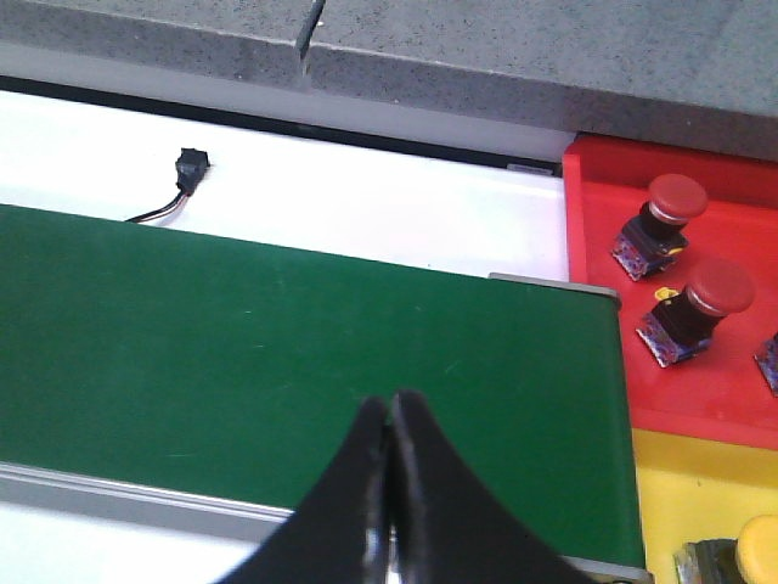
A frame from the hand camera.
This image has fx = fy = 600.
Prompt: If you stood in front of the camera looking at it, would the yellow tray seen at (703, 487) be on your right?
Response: no

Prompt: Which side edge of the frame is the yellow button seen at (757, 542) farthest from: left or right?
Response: left

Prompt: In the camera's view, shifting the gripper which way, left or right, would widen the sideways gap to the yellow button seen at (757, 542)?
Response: left

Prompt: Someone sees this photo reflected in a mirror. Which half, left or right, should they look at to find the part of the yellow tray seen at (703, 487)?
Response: left

